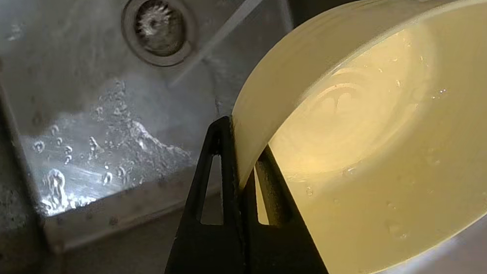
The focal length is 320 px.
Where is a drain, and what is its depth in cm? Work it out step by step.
Location: (158, 26)
Edges: (126, 40), (190, 15)
Size in the image = √((190 − 126)² + (40 − 15)²) = 69 px
True size ≈ 11.2 cm
Depth = focal length × true size / size in the image = 320 × 11.2 / 69 = 51.9 cm
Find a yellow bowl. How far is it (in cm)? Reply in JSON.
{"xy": [374, 100], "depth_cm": 15.8}
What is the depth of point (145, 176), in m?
0.479
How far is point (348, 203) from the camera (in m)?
0.167
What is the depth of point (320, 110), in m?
0.159
